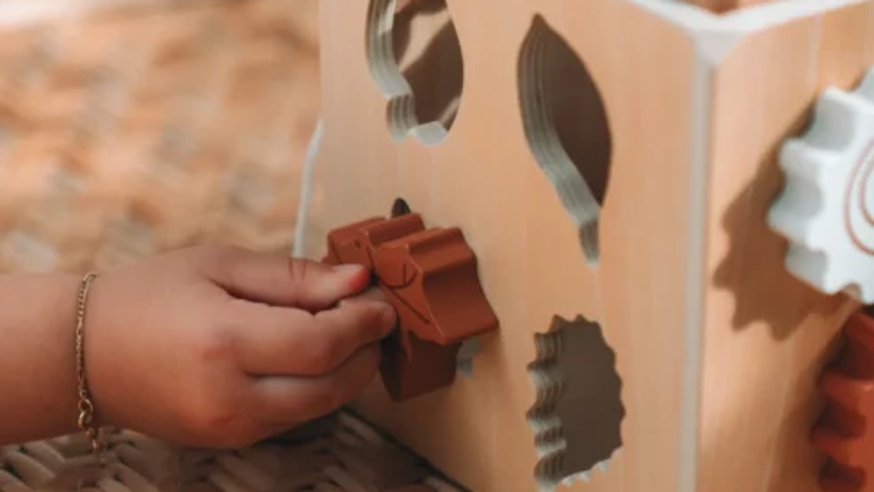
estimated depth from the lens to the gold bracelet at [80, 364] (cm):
82.5
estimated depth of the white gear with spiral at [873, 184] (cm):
74.0
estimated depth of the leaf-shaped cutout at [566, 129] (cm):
84.2
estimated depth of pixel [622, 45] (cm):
74.1
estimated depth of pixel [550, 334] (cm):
80.0
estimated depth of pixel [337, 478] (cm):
85.8
